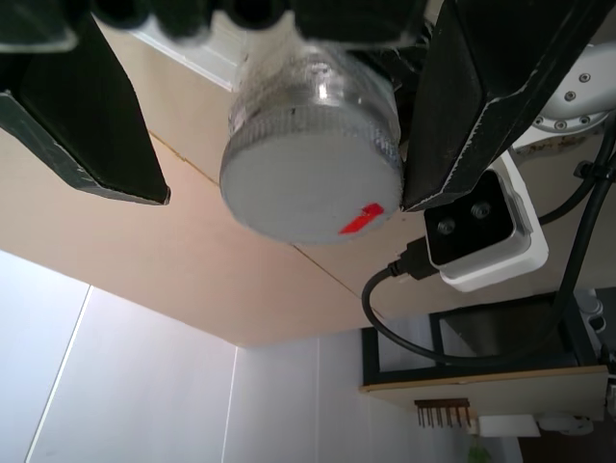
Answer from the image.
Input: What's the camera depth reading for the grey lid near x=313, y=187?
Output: Estimated at 0.094 metres.
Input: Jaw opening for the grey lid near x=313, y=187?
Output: 0.043 metres, roughly.
